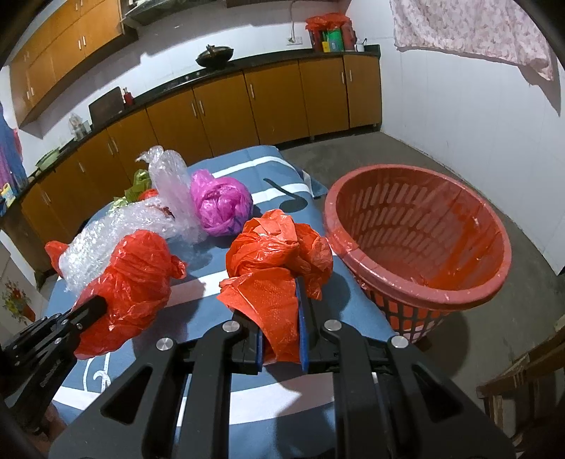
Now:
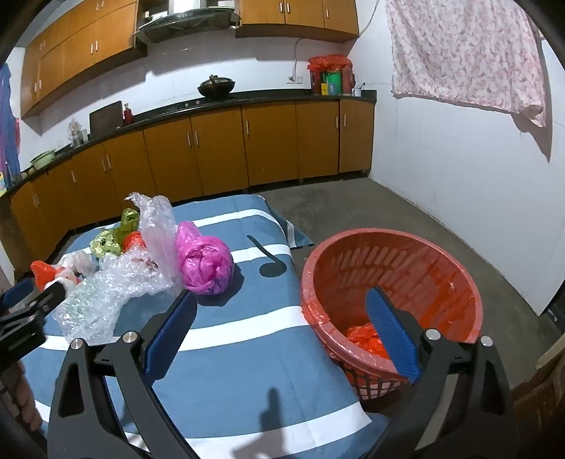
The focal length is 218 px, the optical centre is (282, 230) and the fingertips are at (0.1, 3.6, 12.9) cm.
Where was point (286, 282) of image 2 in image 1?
[308, 215]
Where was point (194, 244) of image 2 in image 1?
[210, 185]
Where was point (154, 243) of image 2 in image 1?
[166, 188]
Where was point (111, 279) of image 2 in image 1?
[124, 219]
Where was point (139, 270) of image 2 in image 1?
[154, 216]
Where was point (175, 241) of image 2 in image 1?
[190, 189]
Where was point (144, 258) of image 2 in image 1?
[158, 205]
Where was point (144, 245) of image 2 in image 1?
[157, 194]
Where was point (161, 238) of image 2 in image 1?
[174, 185]
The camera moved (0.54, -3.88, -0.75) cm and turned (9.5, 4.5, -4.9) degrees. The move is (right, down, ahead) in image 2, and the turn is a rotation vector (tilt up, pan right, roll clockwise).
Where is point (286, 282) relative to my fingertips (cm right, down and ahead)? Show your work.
Same point in image 1: (308, 215)
Lens distortion: small
Corrected for the turn = (308, 215) rotated by (-9.5, -4.5, 4.9) degrees = (290, 253)
Parallax in y = 253 - 282 = -29 px
Pixels from centre = 253 - 230 = 23 px
Depth = (focal length * move down - pixels from centre * move ahead) / parallax = (218 * (-3.88) - 23 * (-0.75)) / (-29) = (-845.84 - (-17.25)) / (-29) = -828.59 / (-29) = 28.6 cm
Right of the camera ≈ 0.5 cm
Down from the camera ≈ 7.0 cm
Offset = (right, down, depth) - fingertips = (0.5, 7.0, 28.6) - (0.1, 3.6, 12.9) = (0.4, 3.4, 15.7) cm
Between the fingers? no
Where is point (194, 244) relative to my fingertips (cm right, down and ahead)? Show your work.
Same point in image 1: (210, 185)
Lens distortion: too large to triangulate
Depth ≈ 26.1 cm
Right of the camera ≈ -11.3 cm
Down from the camera ≈ 1.8 cm
Offset = (right, down, depth) - fingertips = (-11.3, 1.8, 26.1) - (0.1, 3.6, 12.9) = (-11.4, -1.8, 13.2) cm
Between the fingers? no
